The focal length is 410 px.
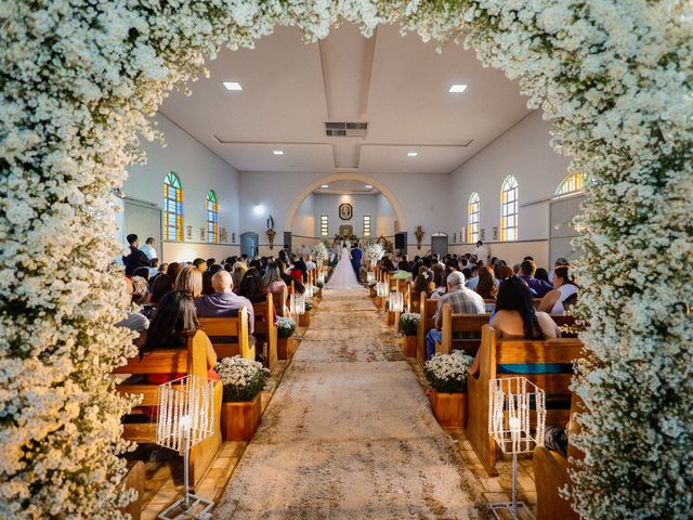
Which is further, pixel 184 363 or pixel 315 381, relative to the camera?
pixel 315 381

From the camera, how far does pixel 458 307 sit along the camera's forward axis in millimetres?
4188

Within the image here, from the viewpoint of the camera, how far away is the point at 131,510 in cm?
200

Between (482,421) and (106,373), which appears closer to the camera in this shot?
(106,373)

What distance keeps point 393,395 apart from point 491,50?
10.3ft

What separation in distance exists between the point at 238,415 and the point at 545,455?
2149 millimetres

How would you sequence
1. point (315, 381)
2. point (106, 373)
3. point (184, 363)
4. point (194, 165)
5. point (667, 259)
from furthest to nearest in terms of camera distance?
1. point (194, 165)
2. point (315, 381)
3. point (184, 363)
4. point (106, 373)
5. point (667, 259)

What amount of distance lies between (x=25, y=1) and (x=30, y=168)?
2.03 ft

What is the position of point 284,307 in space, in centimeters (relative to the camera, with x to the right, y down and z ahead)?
(-89, 67, 583)

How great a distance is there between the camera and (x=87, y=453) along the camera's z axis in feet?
5.67

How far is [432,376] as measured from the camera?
3414mm

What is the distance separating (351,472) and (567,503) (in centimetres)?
129

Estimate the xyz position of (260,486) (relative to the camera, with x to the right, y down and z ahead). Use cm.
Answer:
(-54, 141, 254)

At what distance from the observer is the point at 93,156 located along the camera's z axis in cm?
173

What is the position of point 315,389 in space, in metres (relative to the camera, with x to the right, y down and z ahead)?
(-0.32, 1.34, 4.21)

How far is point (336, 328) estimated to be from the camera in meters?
7.30

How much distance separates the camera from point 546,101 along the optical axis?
188 centimetres

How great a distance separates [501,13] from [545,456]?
2141mm

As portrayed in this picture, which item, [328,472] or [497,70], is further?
[497,70]

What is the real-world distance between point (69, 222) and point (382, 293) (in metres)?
7.75

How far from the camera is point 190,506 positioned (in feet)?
7.72

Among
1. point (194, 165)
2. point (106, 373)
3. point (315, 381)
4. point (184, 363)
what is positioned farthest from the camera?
point (194, 165)

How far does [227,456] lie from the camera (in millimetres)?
2953
